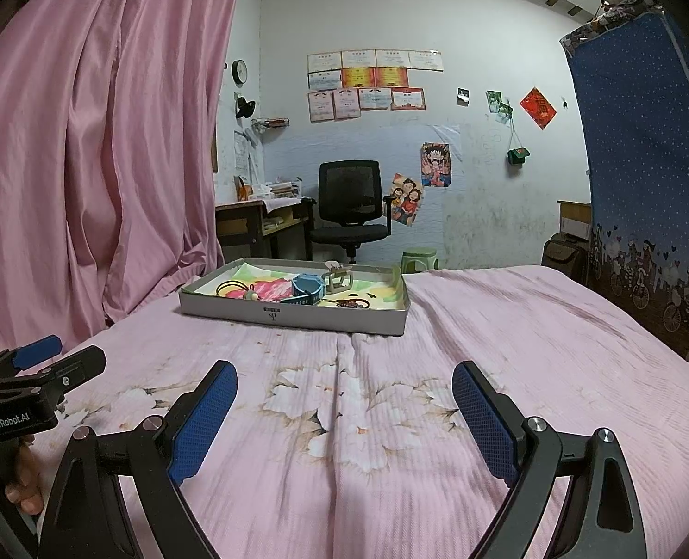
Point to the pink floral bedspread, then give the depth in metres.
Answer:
(386,413), 0.210 metres

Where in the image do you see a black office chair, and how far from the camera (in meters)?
(349, 205), 1.991 meters

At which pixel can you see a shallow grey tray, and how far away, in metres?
(294,316), 0.370 metres

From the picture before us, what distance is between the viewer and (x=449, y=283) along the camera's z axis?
1.862ft

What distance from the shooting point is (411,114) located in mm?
1953

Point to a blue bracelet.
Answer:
[308,288]

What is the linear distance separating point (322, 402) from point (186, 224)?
1.059 meters

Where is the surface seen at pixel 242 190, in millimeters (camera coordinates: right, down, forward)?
(-647, -568, 1669)

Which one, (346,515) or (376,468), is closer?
(346,515)

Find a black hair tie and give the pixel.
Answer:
(231, 287)

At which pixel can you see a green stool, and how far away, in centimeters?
(421, 258), 197.5 centimeters

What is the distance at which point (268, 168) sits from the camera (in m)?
2.142

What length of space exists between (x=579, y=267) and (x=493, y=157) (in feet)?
4.330

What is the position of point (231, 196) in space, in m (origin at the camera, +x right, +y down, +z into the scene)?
(-0.695, -0.518, 1.612)

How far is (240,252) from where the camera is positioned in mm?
1297

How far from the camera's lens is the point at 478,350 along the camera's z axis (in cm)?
29.7

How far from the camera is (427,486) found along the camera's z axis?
0.440 ft

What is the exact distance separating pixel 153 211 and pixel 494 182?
2.339m

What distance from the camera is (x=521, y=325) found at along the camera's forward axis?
347mm

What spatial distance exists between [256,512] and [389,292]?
43.3 centimetres

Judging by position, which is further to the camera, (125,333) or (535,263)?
(535,263)

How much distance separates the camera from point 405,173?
2.094m

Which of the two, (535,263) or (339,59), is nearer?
(339,59)
